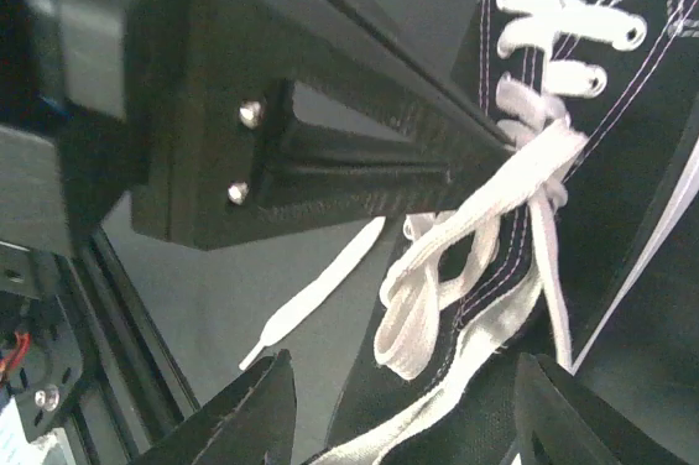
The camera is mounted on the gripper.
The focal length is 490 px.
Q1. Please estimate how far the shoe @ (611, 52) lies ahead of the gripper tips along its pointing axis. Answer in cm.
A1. Estimated 8 centimetres.

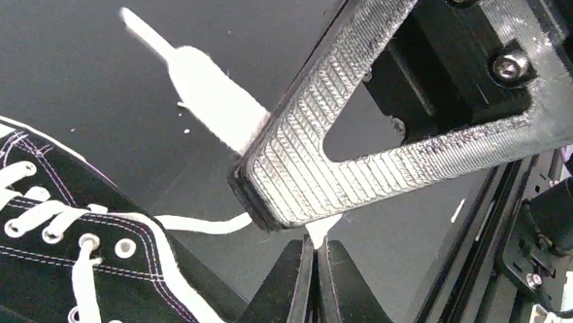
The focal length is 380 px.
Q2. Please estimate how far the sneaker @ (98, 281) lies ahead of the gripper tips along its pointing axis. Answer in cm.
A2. Estimated 6 centimetres.

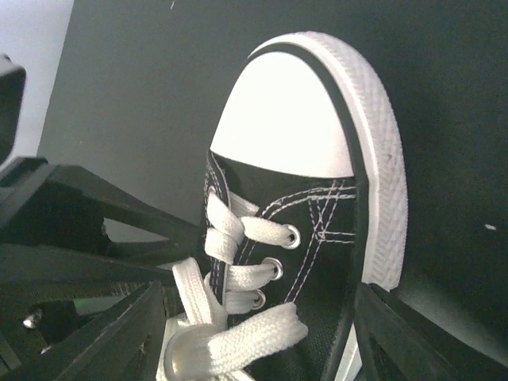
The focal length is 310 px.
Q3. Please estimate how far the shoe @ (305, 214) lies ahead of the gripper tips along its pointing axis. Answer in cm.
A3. Estimated 2 centimetres.

